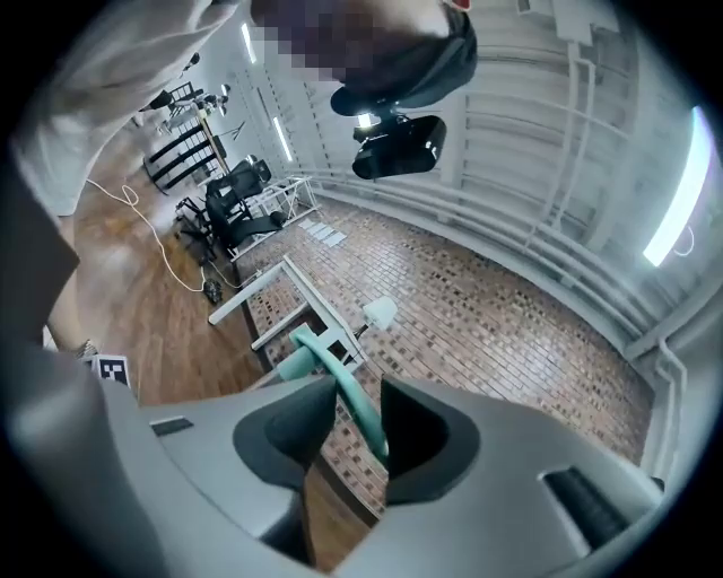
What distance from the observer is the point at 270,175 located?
178.0cm

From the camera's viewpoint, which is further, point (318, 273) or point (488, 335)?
point (318, 273)

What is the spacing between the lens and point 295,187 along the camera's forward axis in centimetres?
253.3

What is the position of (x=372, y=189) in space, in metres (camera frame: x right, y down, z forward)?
(0.162, -1.568, 2.481)

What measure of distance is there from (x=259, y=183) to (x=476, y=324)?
2.776m

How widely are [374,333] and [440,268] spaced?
91.0cm

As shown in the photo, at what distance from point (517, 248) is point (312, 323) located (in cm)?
230.1

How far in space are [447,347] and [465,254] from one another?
1052 millimetres

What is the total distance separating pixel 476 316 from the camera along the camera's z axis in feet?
3.959

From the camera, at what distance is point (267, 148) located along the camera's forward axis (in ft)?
14.810

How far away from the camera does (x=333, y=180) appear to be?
310.5cm

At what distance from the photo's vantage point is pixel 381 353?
118.6 cm

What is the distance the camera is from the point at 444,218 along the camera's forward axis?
1.946 m

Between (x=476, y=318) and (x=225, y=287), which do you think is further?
(x=225, y=287)

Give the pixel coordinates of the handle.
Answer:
(351, 396)

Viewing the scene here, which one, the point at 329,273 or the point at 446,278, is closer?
the point at 446,278

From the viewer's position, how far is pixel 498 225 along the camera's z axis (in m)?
1.347

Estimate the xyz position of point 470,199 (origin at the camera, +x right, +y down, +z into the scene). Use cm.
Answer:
(110.2, -90.2, 144.9)
